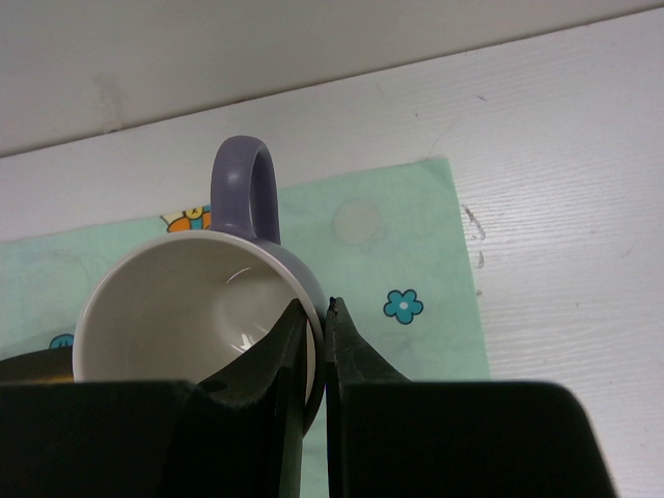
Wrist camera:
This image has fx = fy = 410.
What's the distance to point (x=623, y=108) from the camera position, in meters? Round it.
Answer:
approximately 0.27 m
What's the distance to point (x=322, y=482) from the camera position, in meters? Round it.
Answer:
approximately 0.07 m
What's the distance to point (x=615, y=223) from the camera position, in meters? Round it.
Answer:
approximately 0.26 m
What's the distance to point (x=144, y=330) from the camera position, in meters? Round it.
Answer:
approximately 0.15 m
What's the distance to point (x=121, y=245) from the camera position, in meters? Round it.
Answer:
approximately 0.33 m
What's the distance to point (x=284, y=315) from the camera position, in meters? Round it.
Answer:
approximately 0.12 m
